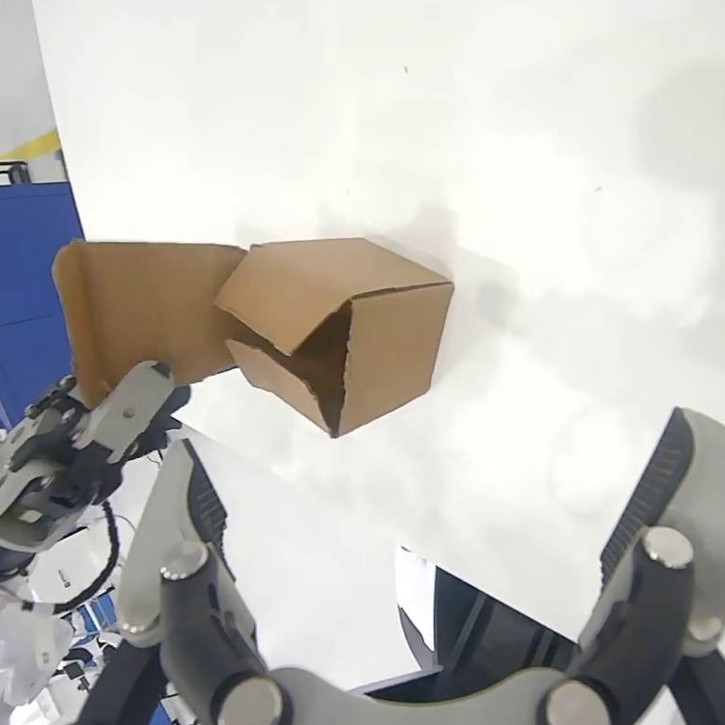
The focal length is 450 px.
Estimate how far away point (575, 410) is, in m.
0.238
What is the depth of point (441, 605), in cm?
88.3
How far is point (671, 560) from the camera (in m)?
0.075
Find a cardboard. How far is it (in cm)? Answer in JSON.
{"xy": [372, 306], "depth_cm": 20.7}
